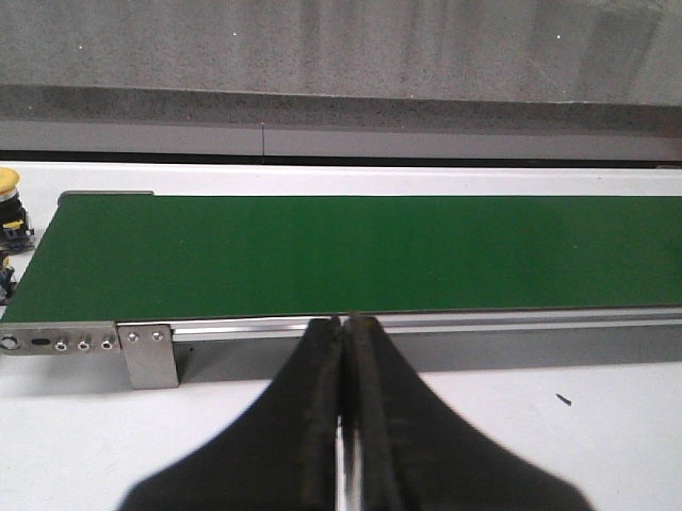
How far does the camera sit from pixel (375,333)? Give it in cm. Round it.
Relative to the camera, pixel (375,333) sits at a depth of 11 centimeters.
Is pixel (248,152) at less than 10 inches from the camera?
nope
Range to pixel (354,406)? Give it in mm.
In camera coordinates, pixel (354,406) has a depth of 98 millimeters.
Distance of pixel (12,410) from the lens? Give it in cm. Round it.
The depth of pixel (12,410) is 37 centimeters.
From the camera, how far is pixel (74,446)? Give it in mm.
The estimated depth of pixel (74,446) from the camera is 353 millimeters.
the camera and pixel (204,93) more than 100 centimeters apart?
nope
